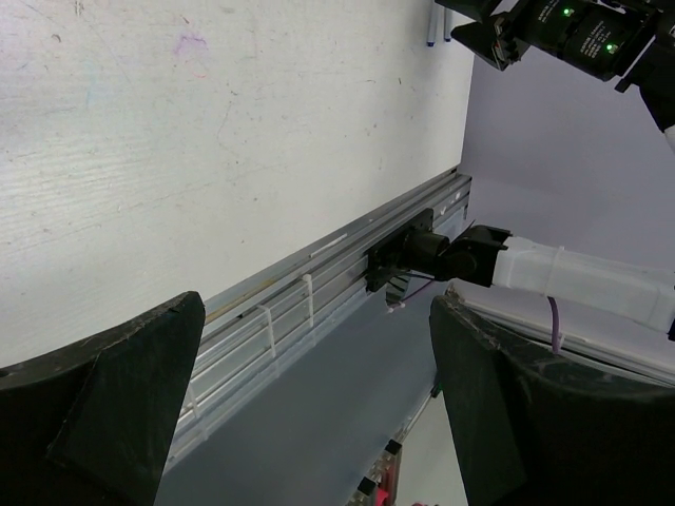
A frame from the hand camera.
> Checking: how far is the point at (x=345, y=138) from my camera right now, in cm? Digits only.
44.1
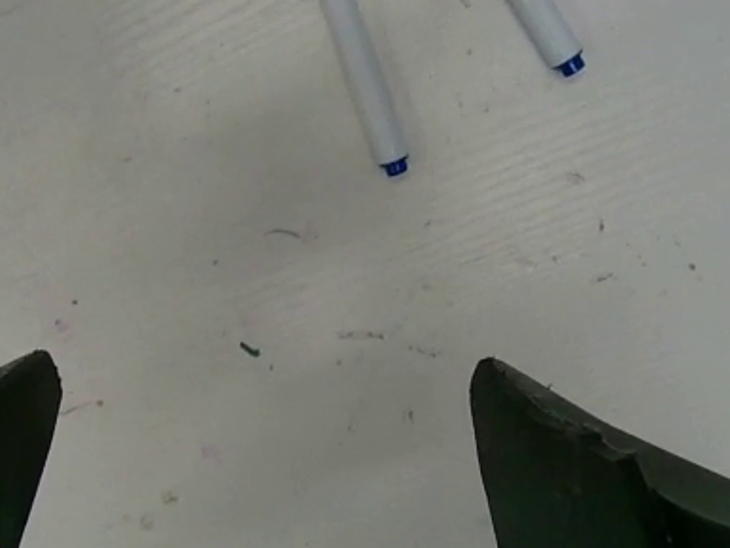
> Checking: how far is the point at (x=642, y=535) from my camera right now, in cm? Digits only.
8.2
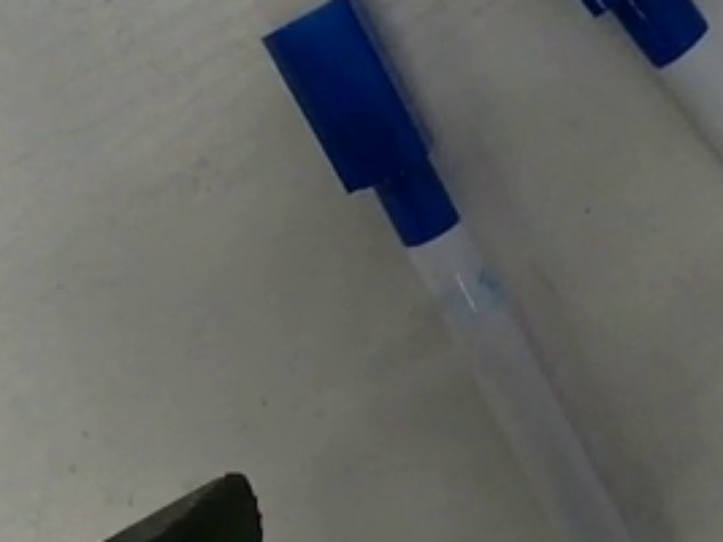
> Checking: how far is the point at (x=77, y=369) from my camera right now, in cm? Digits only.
17.3
